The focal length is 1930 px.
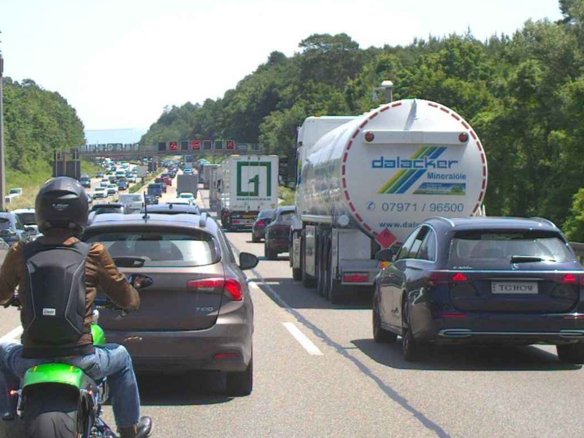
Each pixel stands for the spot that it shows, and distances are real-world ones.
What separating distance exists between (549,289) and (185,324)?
4915 millimetres

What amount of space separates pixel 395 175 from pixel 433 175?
1.94ft

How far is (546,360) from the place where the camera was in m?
20.1

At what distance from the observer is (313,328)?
25358mm

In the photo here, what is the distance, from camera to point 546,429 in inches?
536

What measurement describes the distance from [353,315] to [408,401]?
41.3ft

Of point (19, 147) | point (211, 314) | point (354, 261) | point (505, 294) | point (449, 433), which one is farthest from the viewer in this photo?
point (19, 147)

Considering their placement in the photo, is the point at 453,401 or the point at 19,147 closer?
the point at 453,401

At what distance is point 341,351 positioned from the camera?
20689mm

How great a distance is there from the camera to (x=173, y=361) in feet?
48.0

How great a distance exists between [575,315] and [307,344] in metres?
4.33

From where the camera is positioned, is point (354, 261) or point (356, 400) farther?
point (354, 261)

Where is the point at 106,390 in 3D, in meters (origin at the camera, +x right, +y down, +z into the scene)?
(-0.93, 0.85, 9.62)

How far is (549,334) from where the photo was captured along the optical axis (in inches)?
725

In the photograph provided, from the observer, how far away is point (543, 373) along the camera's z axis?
60.5 feet

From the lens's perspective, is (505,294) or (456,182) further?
(456,182)

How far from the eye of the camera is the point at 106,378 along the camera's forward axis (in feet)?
31.1

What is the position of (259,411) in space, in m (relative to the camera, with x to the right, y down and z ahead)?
(-0.24, 1.44, 14.52)

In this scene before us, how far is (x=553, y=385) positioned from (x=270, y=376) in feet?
8.39

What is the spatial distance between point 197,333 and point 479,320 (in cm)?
443

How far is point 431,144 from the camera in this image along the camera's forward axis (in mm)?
30773

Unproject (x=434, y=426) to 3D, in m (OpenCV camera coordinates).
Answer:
(1.01, 1.46, 13.71)

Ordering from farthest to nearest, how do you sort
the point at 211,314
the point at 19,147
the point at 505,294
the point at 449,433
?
the point at 19,147 → the point at 505,294 → the point at 211,314 → the point at 449,433
